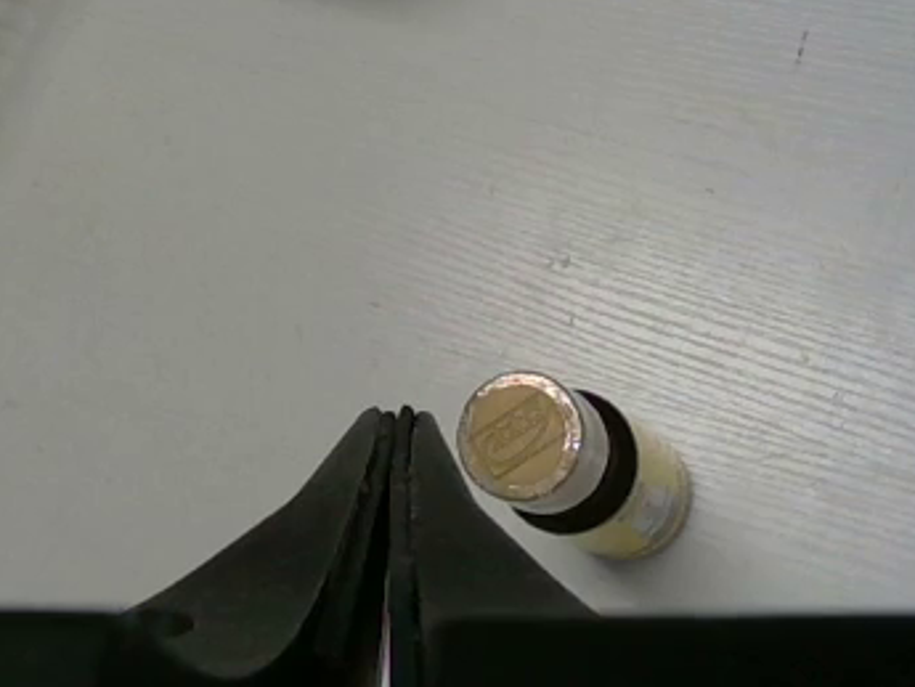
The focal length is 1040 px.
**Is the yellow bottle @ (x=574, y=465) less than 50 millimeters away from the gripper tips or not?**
no

